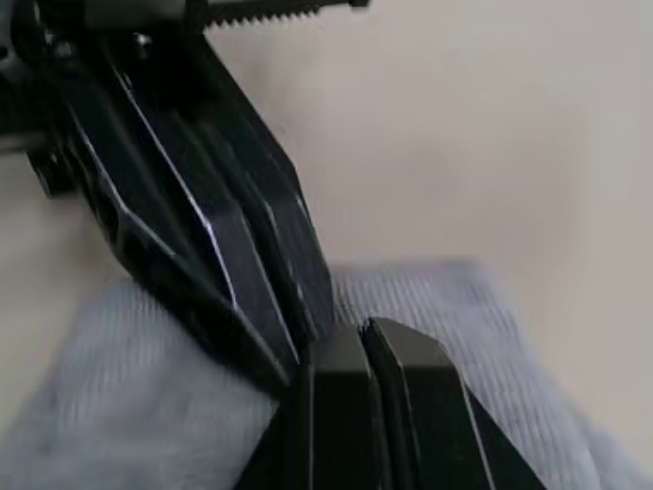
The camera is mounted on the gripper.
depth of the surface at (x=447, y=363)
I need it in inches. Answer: about 3.1 inches
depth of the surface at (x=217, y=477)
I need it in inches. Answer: about 3.3 inches
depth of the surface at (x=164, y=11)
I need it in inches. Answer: about 4.9 inches
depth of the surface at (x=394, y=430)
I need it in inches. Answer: about 2.7 inches
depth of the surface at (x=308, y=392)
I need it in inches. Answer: about 2.8 inches
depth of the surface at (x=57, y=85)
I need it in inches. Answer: about 4.7 inches
